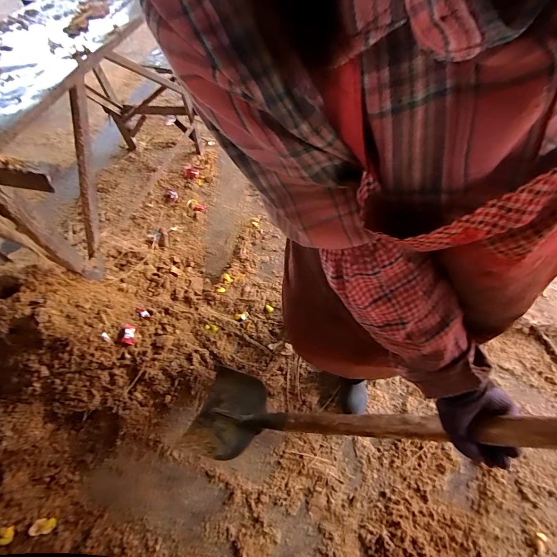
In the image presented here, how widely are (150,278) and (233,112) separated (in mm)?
1279

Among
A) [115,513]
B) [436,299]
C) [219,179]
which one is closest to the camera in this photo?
[436,299]

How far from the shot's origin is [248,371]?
46.45 inches

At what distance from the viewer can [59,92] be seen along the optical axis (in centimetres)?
101.4

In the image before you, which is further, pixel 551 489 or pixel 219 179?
pixel 219 179

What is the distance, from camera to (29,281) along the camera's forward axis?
41.77 inches

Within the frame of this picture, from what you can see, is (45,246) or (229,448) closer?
(229,448)

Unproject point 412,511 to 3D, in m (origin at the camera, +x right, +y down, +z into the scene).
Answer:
(0.402, 0.698, 0.921)

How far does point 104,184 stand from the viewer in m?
1.89

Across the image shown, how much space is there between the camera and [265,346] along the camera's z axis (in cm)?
123.3

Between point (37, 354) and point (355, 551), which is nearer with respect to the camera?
point (355, 551)

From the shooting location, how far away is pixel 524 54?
13.1 centimetres

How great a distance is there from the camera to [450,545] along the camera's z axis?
874 millimetres

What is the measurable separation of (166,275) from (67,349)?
0.45 meters

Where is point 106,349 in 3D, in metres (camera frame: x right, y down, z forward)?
(-0.609, 0.251, 1.106)

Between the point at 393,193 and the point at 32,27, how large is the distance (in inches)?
69.02

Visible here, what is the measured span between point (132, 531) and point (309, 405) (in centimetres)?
65.6

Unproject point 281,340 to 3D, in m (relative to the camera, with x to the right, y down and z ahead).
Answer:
(0.011, 0.248, 1.248)

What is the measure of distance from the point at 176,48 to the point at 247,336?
1155 mm

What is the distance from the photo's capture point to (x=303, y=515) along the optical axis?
3.073ft

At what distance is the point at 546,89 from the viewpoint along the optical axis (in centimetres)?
13.4

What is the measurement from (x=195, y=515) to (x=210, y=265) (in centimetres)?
94.8

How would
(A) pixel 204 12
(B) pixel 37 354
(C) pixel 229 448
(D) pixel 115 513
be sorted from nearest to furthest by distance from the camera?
(A) pixel 204 12 → (C) pixel 229 448 → (D) pixel 115 513 → (B) pixel 37 354
